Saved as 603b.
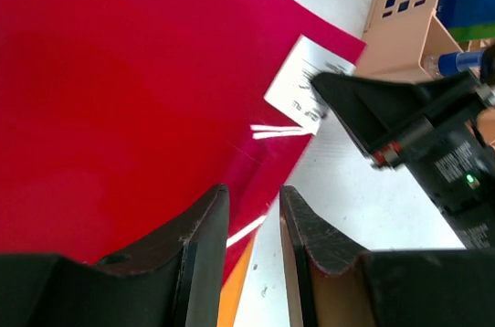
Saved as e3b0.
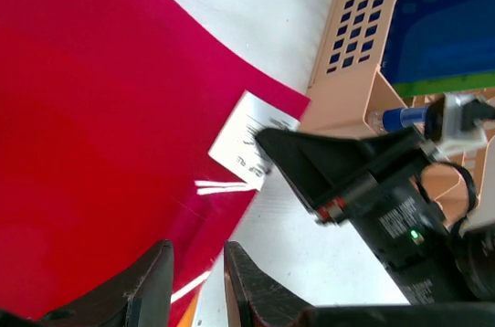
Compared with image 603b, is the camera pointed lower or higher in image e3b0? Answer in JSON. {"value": "higher"}
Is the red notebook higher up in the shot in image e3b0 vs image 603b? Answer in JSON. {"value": "no"}
